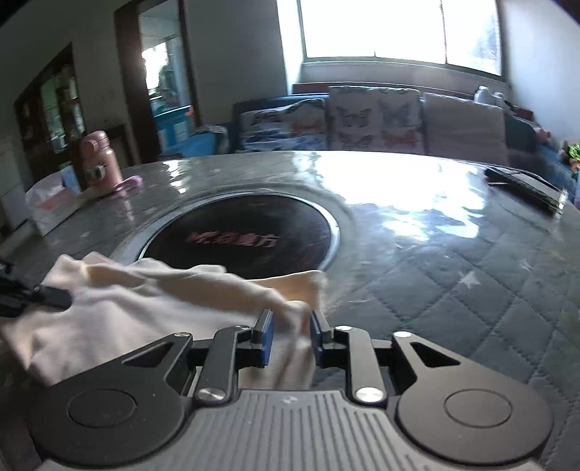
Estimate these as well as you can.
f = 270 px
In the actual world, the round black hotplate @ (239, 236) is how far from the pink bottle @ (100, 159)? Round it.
45 cm
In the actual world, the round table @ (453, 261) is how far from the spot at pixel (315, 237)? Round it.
15 cm
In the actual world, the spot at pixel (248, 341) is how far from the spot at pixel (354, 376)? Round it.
5 cm
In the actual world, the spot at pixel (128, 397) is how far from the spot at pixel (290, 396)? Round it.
4 cm
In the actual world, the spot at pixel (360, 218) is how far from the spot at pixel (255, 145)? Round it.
153 cm
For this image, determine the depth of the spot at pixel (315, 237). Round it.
29 cm
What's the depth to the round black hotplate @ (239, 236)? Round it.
31 cm
